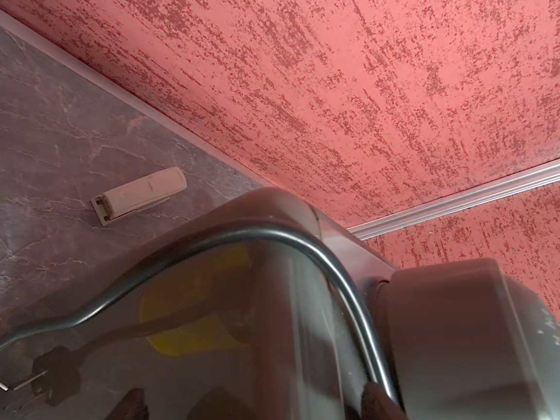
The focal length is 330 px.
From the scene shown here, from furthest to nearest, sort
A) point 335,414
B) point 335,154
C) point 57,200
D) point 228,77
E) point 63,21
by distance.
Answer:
point 335,154
point 228,77
point 63,21
point 57,200
point 335,414

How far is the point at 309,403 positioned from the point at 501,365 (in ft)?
0.18

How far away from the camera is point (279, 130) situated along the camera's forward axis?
0.55 metres

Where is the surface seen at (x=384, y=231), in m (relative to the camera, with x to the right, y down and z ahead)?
(0.290, 0.057, 0.956)

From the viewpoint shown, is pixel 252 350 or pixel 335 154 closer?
pixel 252 350

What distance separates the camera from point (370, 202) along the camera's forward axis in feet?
2.75

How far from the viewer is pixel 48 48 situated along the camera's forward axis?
1.134ft

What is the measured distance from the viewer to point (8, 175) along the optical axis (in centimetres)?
27.1

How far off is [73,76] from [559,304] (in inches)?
36.89

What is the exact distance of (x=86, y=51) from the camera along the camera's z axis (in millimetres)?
384

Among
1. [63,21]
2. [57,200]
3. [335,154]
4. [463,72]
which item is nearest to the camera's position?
[57,200]

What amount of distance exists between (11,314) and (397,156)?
63.5 cm

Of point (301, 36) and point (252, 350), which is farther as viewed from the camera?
point (301, 36)

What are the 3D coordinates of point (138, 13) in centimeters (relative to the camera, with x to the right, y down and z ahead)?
(-15.6, -20.1, 35.1)

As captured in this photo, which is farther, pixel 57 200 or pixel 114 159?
pixel 114 159

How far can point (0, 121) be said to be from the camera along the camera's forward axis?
278mm

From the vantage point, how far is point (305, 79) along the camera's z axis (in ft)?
1.50

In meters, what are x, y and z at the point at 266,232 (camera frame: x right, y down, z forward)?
(-0.004, 0.006, 0.095)

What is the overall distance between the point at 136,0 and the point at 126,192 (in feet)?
0.62

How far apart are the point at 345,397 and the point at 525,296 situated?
6.5 centimetres

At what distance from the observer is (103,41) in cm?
37.4

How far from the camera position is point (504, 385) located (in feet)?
0.31

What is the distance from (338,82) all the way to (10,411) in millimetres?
471
